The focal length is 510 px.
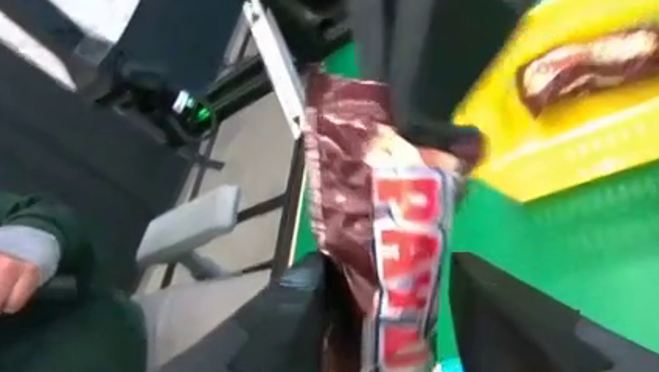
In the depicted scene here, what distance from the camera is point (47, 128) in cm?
201.6

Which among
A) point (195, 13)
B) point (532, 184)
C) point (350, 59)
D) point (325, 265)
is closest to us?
point (325, 265)

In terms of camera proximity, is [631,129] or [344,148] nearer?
[344,148]

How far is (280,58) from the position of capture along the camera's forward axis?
52.3 centimetres

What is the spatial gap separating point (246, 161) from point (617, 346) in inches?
83.84

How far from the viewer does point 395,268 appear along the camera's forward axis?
9.9cm

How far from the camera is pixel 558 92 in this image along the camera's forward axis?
30.2cm

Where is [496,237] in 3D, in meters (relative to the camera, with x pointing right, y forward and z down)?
(0.106, 0.310, 0.032)

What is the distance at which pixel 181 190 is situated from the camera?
236.1 centimetres

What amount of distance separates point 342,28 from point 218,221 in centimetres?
40.4

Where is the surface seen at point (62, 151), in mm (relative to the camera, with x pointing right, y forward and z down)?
(-1065, 2040, -137)

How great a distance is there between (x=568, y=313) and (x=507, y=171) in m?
0.221

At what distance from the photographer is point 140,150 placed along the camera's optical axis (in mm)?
2264

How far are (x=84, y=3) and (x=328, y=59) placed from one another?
2146 mm

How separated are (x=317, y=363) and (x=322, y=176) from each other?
0.037m

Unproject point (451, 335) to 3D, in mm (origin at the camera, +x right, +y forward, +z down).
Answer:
(73, 292, 89)

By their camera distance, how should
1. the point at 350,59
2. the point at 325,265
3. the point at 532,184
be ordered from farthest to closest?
the point at 350,59
the point at 532,184
the point at 325,265

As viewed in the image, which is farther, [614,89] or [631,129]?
[614,89]

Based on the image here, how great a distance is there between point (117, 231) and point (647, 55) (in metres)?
2.155

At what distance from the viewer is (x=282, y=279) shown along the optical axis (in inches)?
3.49

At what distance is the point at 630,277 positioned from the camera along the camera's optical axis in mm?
244

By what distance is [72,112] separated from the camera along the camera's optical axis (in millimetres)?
2092

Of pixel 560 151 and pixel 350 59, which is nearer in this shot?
pixel 560 151
